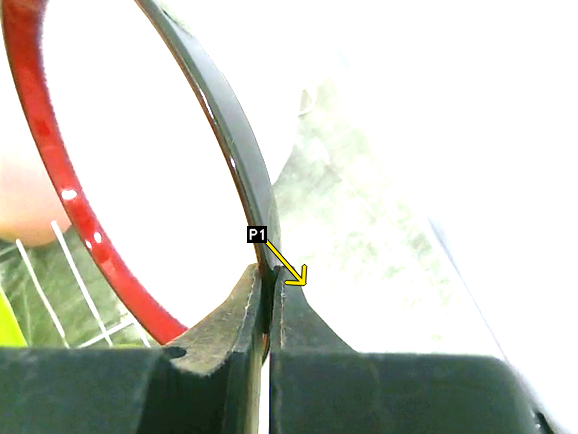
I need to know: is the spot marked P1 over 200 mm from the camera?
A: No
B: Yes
B
